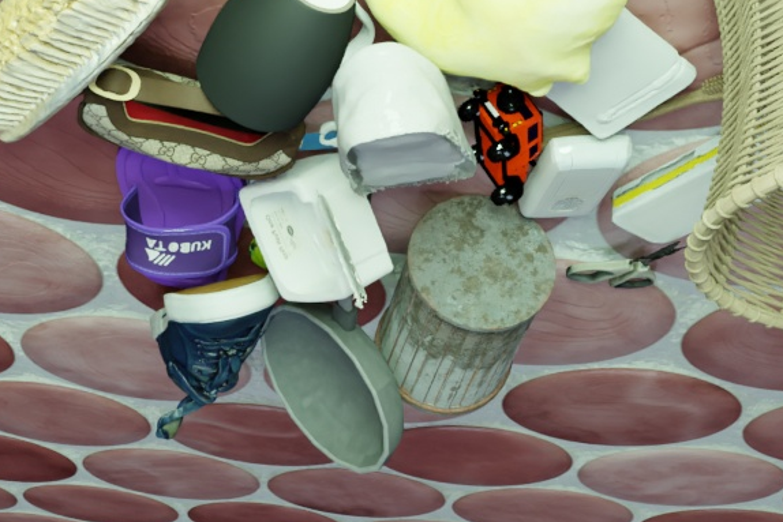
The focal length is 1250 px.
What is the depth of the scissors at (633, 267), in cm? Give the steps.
Edges: (565, 273), (685, 246)
Real span across the line of sight: about 10.5 cm
Apparent span = sqrt((685 - 565)^2 + (273 - 246)^2) = 123 px
Depth = focal length * real span / apparent span = 1250 * 10.5 / 123 = 106.7 cm
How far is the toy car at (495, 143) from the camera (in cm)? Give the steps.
Edges: (477, 89), (518, 201)
Real span across the line of sight: about 8.6 cm
Apparent span = sqrt((518 - 477)^2 + (201 - 89)^2) = 119 px
Depth = focal length * real span / apparent span = 1250 * 8.6 / 119 = 90.3 cm
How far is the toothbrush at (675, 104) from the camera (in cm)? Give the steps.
Edges: (548, 137), (724, 86)
Real span across the line of sight: about 13.0 cm
Apparent span = sqrt((724 - 548)^2 + (137 - 86)^2) = 183 px
Depth = focal length * real span / apparent span = 1250 * 13.0 / 183 = 88.8 cm
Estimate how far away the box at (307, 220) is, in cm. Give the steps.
Edges: (299, 160), (361, 307)
Real span across the line of sight: about 12.2 cm
Apparent span = sqrt((361 - 299)^2 + (307 - 160)^2) = 160 px
Depth = focal length * real span / apparent span = 1250 * 12.2 / 160 = 95.3 cm
